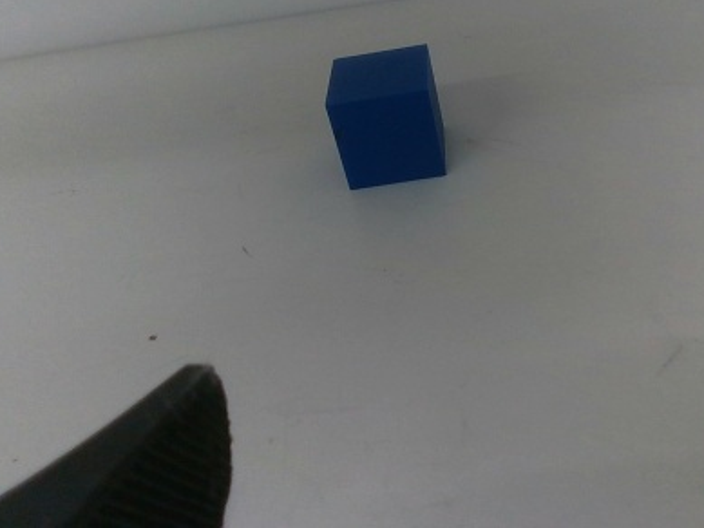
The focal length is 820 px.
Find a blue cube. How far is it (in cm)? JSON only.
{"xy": [384, 113], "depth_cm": 39.6}
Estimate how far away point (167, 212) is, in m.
0.44
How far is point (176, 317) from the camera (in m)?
0.36
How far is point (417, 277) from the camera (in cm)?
35.8
